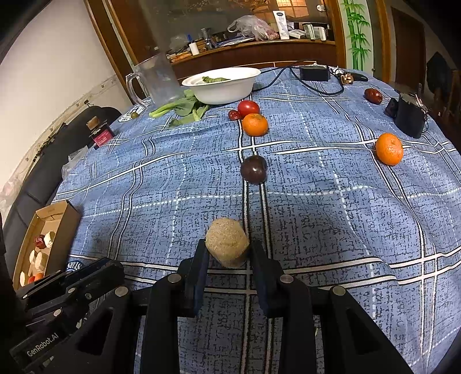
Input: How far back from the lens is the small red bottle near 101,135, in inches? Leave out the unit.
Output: 13.9
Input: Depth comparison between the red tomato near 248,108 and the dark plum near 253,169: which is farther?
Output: red tomato
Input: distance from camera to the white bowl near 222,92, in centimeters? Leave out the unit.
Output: 26.5
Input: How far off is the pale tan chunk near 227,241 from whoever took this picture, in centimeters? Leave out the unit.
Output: 10.4
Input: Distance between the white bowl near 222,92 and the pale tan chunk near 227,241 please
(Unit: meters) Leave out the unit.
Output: 0.263
